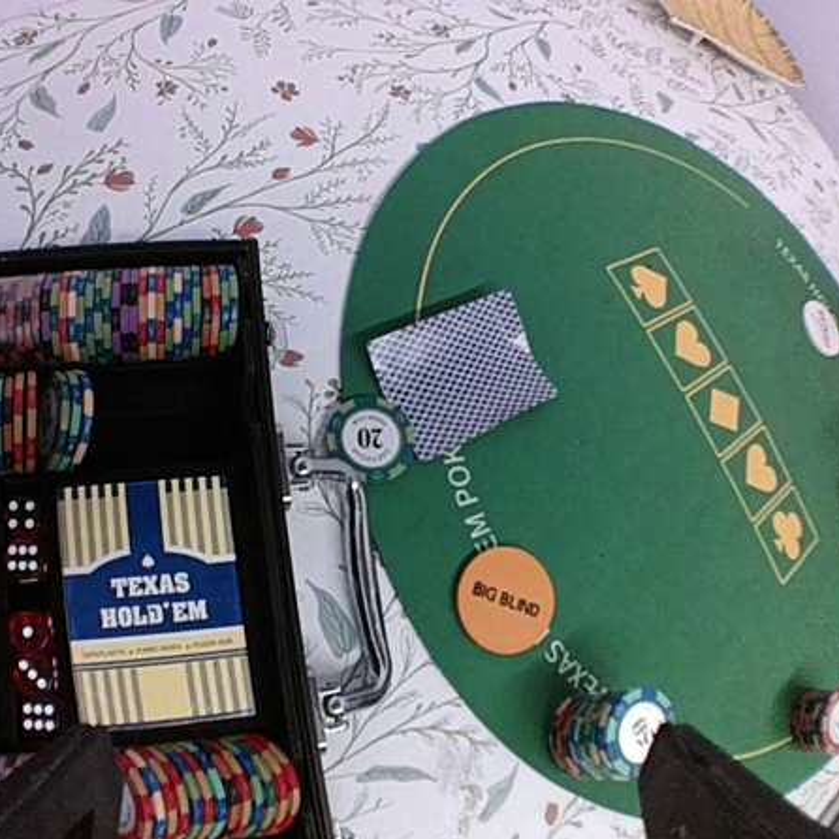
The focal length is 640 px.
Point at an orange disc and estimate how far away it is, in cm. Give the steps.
Location: (506, 593)
Edges: (506, 546), (506, 653)
Apparent span = 653 - 546 = 107 px
True span ≈ 4.9 cm
Depth = focal length · true span / apparent span = 640 · 4.9 / 107 = 29.3 cm
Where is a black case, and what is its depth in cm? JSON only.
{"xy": [192, 418], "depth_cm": 25.1}
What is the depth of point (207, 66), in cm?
33.0
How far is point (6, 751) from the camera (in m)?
0.19
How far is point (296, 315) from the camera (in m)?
0.30
